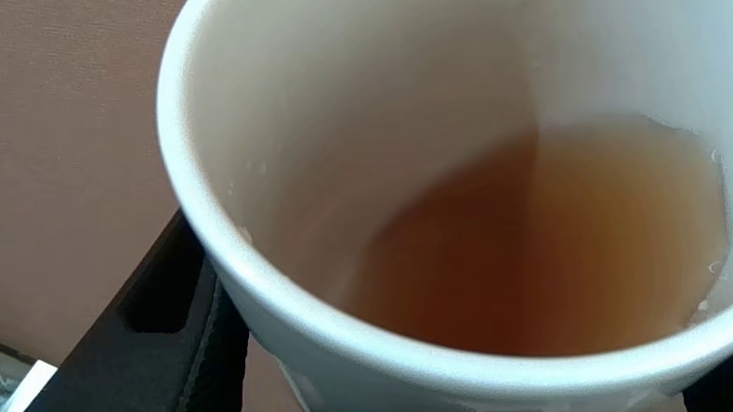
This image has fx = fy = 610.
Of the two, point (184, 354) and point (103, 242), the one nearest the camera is point (184, 354).
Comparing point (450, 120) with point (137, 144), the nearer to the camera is point (450, 120).
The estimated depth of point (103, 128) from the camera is 286 millimeters.
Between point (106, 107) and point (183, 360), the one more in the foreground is point (183, 360).
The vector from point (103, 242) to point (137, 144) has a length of 62 millimeters.
